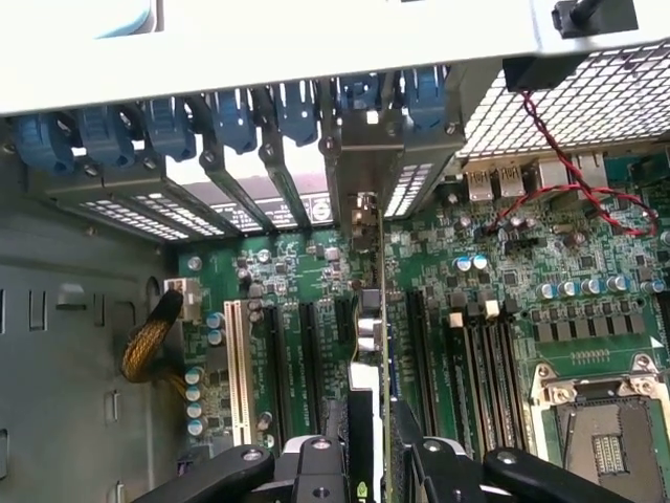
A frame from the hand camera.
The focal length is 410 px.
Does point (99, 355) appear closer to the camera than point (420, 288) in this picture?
yes
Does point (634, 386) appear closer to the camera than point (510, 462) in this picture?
no
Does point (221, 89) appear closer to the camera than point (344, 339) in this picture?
yes
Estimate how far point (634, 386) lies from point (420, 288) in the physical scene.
around 0.128 m
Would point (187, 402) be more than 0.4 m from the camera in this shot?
no
